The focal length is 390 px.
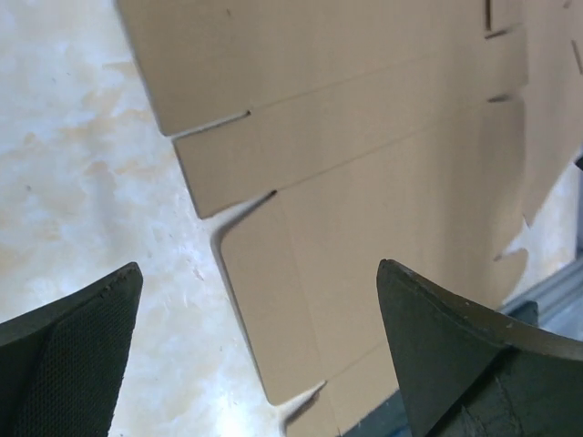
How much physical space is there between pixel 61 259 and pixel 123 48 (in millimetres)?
125

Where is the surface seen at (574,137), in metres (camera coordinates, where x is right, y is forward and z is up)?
(0.372, 0.545, 0.108)

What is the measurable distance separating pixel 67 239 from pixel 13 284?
35 millimetres

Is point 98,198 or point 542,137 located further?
point 542,137

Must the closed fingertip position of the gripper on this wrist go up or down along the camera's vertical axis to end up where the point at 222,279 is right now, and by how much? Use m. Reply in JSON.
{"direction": "down", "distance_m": 0.024}

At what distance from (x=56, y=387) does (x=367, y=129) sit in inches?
11.93

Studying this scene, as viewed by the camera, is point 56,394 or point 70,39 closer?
point 56,394

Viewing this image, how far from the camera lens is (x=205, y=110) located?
0.824 feet

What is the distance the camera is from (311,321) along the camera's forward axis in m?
0.331

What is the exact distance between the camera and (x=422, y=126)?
1.227 feet

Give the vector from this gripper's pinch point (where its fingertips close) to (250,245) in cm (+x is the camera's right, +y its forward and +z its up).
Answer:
(-1.8, 13.5, 0.0)

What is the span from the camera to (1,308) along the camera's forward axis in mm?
196

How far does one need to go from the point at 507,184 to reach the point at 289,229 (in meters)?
0.299

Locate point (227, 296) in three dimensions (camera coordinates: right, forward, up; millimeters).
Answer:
(-46, 279, -56)

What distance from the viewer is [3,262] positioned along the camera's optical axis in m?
0.194

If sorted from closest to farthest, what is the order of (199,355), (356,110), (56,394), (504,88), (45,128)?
(56,394), (45,128), (199,355), (356,110), (504,88)

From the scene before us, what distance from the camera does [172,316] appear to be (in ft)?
0.839

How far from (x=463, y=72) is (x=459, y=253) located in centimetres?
18.6

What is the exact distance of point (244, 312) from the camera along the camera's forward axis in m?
0.288

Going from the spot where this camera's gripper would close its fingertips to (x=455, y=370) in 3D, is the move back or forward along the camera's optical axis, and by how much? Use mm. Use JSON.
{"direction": "back", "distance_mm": 56}

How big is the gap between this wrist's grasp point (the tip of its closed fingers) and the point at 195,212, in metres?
0.122

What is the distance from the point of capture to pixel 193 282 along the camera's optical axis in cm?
26.1

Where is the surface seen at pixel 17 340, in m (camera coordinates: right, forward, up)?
(-0.053, 0.072, -0.024)

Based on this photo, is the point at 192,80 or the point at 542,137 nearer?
the point at 192,80

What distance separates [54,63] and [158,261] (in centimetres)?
12.6

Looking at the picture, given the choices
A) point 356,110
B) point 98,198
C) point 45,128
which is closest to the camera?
point 45,128

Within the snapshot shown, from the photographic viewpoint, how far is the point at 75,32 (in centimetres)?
20.1
